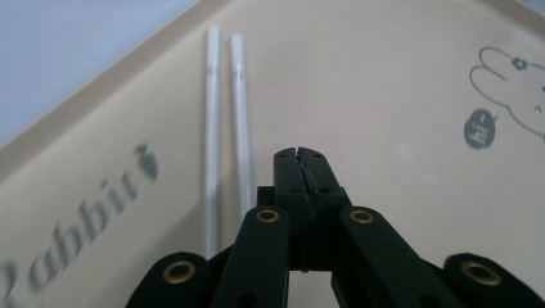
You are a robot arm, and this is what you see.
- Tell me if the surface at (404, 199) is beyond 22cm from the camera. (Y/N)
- N
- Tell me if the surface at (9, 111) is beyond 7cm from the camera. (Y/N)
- Y
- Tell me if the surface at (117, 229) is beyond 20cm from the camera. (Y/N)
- N
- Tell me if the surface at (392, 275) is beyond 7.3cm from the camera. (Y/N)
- N
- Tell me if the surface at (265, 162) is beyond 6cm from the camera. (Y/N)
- Y
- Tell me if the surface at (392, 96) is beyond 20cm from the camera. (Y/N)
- N
